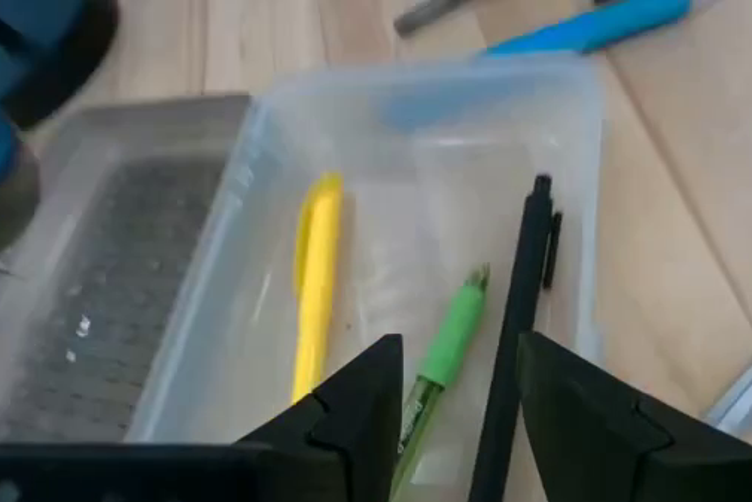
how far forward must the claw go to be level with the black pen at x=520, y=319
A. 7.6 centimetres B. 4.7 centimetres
B.
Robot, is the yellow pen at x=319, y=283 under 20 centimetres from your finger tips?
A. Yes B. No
A.
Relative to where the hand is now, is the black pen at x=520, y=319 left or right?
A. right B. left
A.
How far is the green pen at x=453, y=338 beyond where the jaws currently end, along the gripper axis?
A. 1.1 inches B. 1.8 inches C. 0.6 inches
B.
